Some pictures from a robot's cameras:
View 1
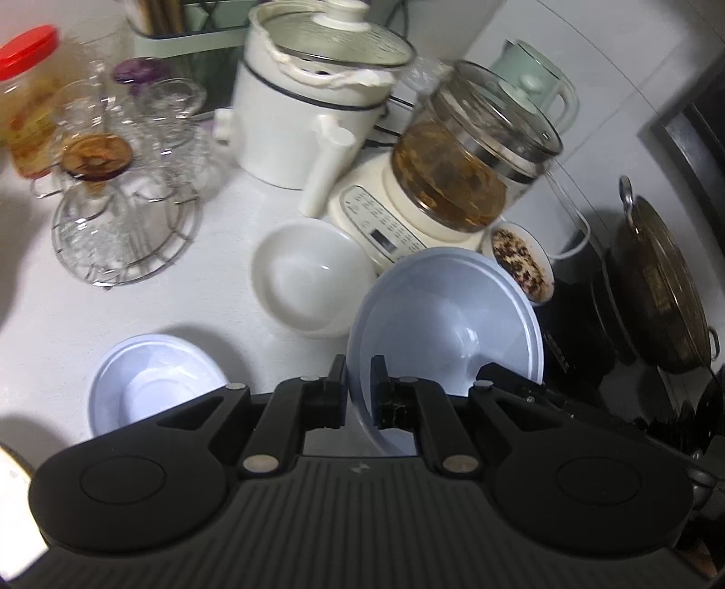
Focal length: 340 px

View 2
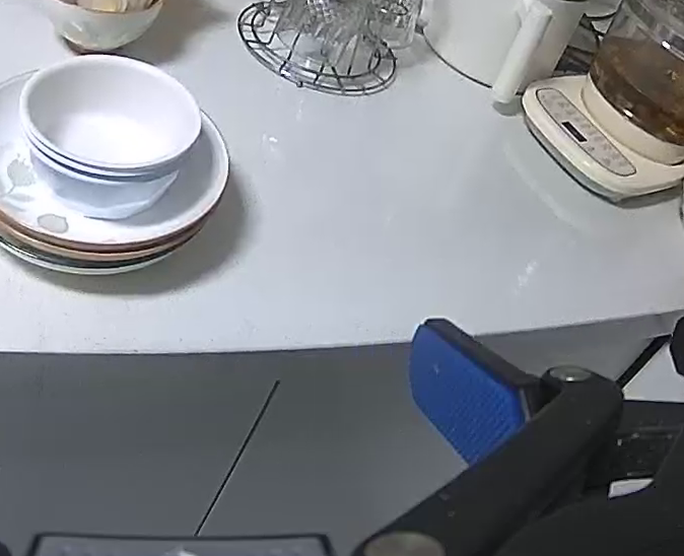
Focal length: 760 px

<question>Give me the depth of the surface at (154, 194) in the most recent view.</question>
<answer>19.3 in</answer>
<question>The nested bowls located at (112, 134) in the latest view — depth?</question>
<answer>22.5 in</answer>
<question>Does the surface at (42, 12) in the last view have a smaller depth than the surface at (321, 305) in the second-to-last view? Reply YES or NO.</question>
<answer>NO</answer>
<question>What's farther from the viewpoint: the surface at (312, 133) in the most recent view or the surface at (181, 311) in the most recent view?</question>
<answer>The surface at (312, 133) in the most recent view</answer>
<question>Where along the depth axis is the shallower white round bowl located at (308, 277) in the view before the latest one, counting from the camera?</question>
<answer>14.0 in</answer>
